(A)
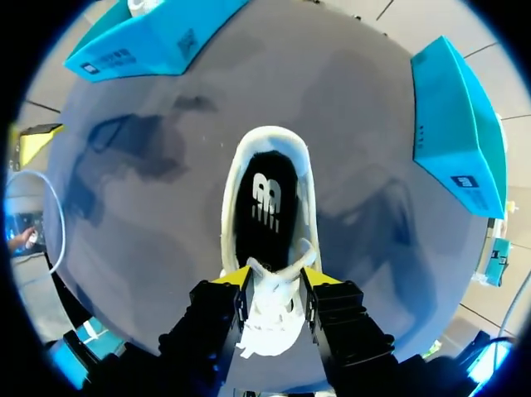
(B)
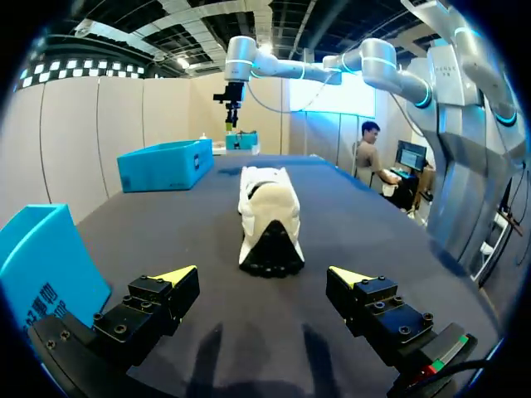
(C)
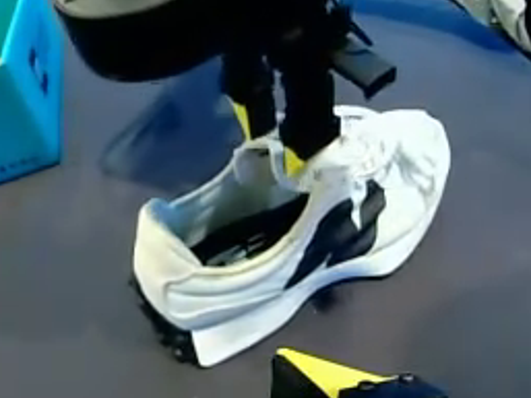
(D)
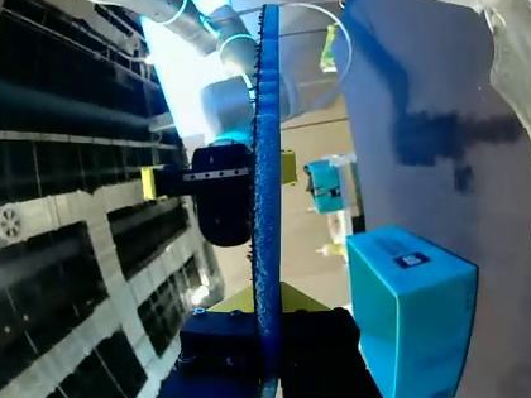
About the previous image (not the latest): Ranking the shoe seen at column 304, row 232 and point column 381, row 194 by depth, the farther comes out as point column 381, row 194.
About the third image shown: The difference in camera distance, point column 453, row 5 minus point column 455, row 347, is 338 mm.
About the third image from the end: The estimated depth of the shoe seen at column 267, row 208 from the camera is 213 mm.
